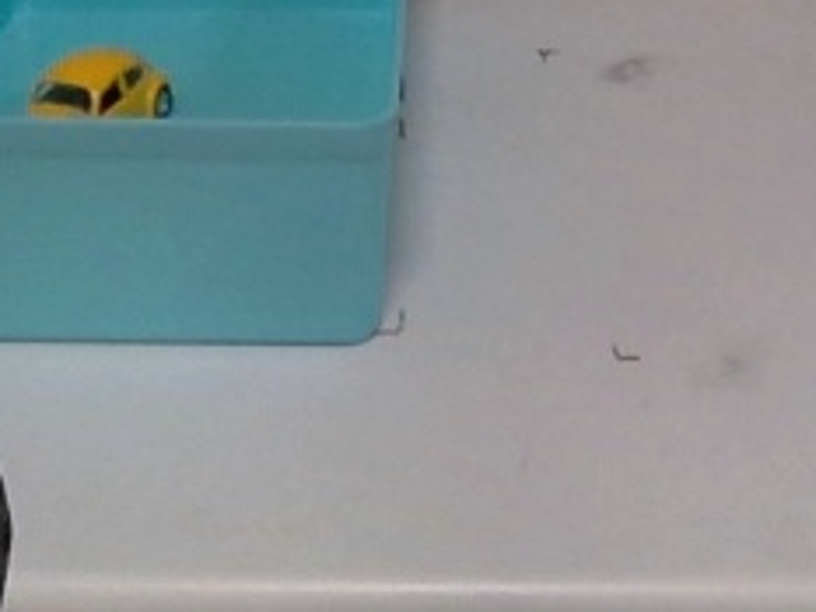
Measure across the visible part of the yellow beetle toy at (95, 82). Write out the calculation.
True size: about 5.7 cm
Opposite edges: (40, 82), (169, 82)
Size in pixels = 169 - 40 = 129 px
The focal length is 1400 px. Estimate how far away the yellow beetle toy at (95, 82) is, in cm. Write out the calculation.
Distance from the camera = focal length * true size / size in pixels = 1400 * 5.7 / 129 = 61.9 cm
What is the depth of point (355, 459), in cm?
46.7
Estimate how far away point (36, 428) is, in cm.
48.4
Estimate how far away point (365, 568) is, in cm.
42.7
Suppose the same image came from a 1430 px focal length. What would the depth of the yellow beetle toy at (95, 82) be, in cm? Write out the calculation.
Distance from the camera = focal length * true size / size in pixels = 1430 * 5.7 / 129 = 63.2 cm
